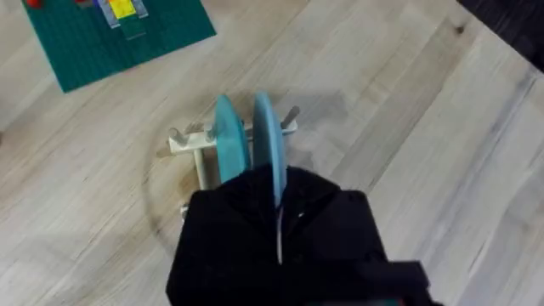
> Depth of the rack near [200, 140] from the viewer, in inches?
11.9in
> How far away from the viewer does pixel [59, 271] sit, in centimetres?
28.0cm
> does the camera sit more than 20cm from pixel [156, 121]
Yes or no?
yes
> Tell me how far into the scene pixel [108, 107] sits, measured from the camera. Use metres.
0.306m
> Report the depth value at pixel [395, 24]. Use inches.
14.4in
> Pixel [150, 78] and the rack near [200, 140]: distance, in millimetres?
84mm
